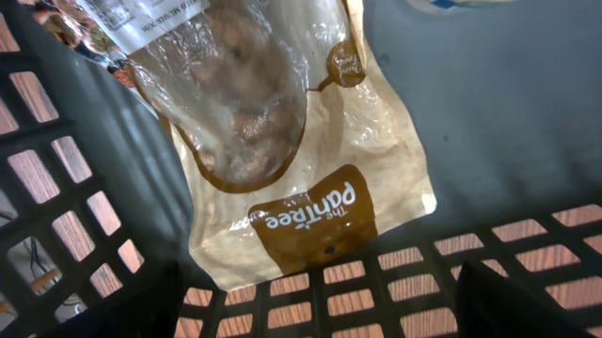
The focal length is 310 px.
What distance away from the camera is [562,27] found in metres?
0.166

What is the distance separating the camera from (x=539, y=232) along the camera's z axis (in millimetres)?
178

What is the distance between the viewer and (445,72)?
0.572ft

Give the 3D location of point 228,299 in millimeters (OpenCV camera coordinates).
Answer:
(-49, 85, 200)

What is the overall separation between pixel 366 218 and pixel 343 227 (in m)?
0.014

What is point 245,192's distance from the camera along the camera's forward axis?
0.174m

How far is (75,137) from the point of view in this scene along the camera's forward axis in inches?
6.75

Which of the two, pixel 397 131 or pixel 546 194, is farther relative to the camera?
pixel 546 194

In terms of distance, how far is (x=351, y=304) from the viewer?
0.172 m

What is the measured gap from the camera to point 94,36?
0.461 ft

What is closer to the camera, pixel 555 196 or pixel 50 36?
pixel 50 36

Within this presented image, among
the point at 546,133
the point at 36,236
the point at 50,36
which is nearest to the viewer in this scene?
the point at 36,236

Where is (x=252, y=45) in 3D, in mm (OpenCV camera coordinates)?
(-25, -62, 151)

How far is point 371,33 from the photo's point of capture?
6.57 inches

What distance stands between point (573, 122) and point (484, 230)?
84mm

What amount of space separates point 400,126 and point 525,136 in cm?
8.7

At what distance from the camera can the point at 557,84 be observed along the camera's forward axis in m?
0.176

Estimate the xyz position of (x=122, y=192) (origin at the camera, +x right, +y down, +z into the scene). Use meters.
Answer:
(-0.113, 0.015, 0.192)

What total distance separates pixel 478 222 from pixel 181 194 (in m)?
0.196

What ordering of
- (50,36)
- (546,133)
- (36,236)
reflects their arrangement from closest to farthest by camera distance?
1. (36,236)
2. (50,36)
3. (546,133)

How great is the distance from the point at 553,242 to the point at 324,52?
0.540 ft

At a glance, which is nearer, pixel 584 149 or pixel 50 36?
pixel 50 36

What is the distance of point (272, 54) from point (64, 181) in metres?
0.128
